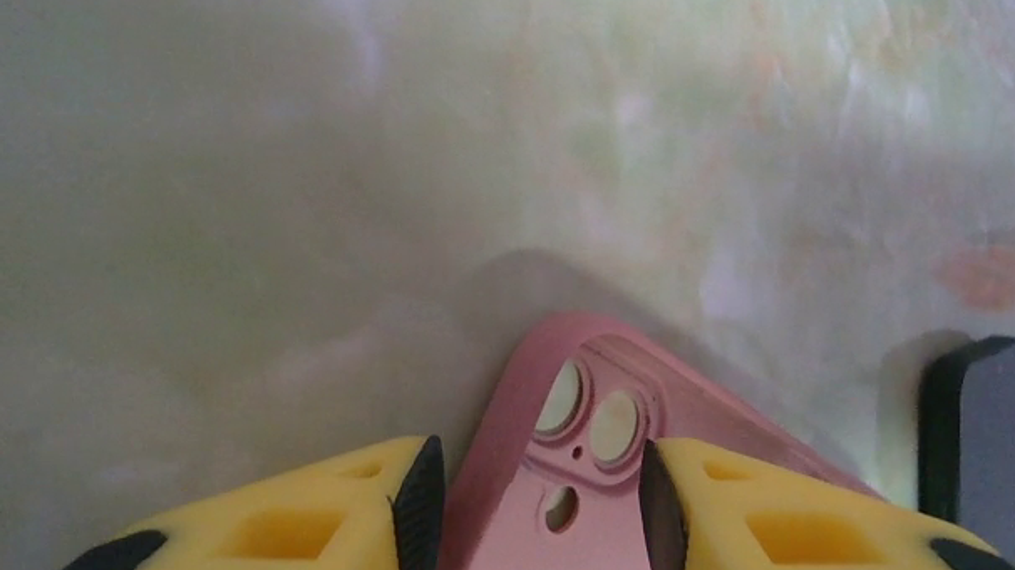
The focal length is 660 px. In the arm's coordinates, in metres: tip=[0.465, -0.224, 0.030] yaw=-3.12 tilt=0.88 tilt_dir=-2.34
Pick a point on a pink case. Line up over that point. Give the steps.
Pink case: at (508, 567)
Going straight down, the gripper lands at: (503, 416)
Gap right in the image ≈ 0.004 m
Gap up in the image ≈ -0.026 m
Image right, in the arm's axes = (cos(yaw), sin(yaw)) = (cos(-3.12), sin(-3.12)) = (-1.000, -0.022)
Image up, in the arm's axes = (-sin(yaw), cos(yaw)) = (0.022, -1.000)
Move = gap right · image right + gap up · image up = 0.004 · (-1.000, -0.022) + (-0.026) · (0.022, -1.000) = (-0.005, 0.026) m
New position = tip + move = (0.465, -0.224) + (-0.005, 0.026) = (0.460, -0.198) m
Length of the move = √((-0.005)² + 0.026²) = 0.026 m
Already lined up (within 0.02 m)? 0.026 ≥ 0.02, so no
